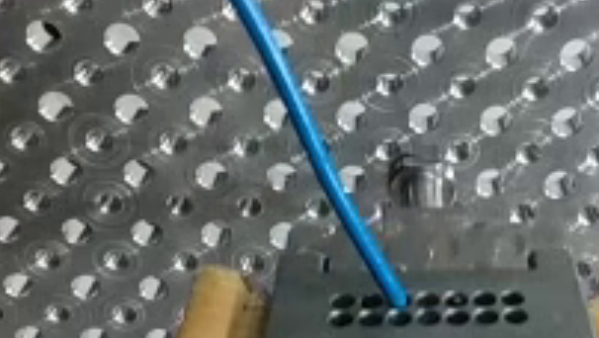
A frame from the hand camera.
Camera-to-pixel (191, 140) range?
25.3 cm
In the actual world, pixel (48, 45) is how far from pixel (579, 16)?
13.9 cm
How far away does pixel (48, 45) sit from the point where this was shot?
24.6 cm
